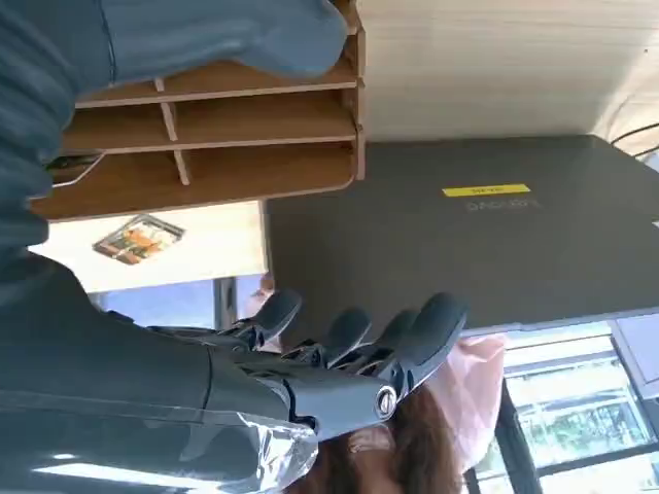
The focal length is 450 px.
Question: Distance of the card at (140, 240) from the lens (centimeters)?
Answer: 52.0

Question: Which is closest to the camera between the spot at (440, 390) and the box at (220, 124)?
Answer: box at (220, 124)

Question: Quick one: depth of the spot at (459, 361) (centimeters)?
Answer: 74.7

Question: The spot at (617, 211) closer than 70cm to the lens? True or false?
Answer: True

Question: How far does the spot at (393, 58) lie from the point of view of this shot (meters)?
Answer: 0.346

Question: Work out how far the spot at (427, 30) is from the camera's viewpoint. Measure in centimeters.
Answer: 32.8

